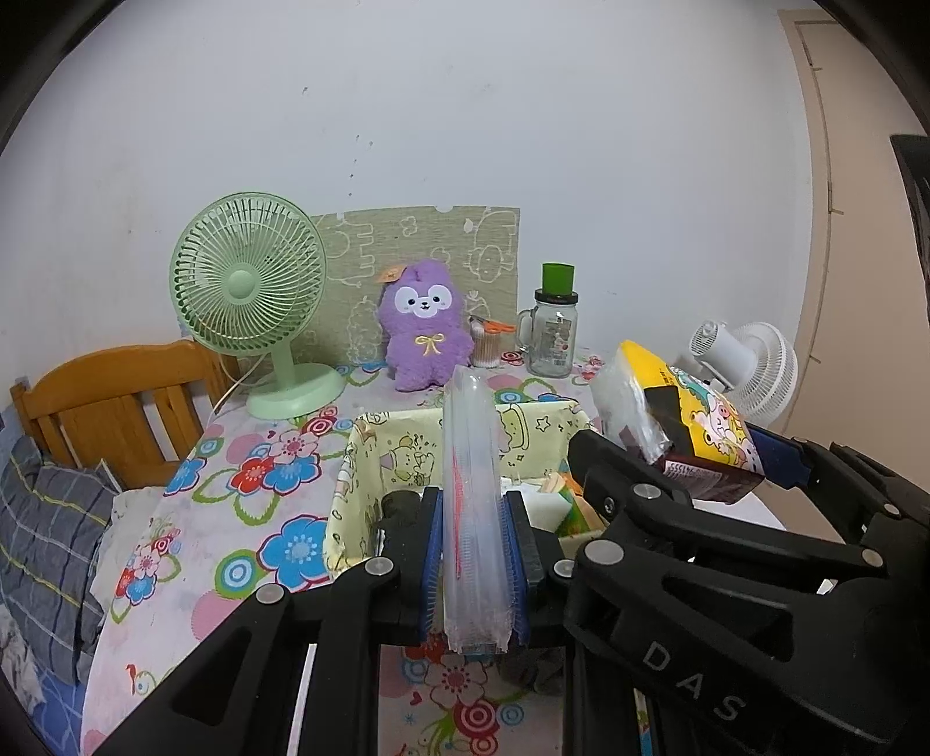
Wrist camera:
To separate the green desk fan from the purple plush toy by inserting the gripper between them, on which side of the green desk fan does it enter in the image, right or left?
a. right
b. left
a
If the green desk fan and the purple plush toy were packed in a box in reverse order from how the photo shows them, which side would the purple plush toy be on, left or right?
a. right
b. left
b
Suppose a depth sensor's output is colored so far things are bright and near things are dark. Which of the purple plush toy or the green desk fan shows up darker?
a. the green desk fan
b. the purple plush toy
a
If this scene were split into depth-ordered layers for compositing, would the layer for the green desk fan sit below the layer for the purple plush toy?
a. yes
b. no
b
